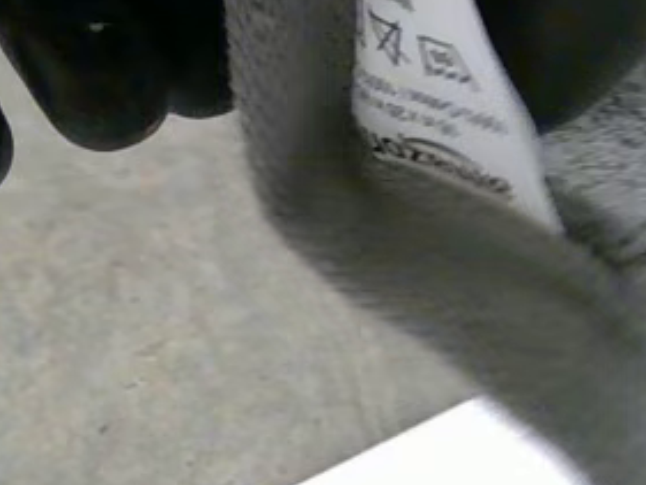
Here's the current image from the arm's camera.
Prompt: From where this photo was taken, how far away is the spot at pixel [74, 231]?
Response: 646 mm

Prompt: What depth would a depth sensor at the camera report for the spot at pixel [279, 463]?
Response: 715 mm

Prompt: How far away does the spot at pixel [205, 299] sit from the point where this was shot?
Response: 691 mm

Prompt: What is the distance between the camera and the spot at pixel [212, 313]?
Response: 693 mm

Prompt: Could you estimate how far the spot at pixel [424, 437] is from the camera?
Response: 740 mm

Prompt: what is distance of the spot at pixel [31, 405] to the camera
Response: 630 mm

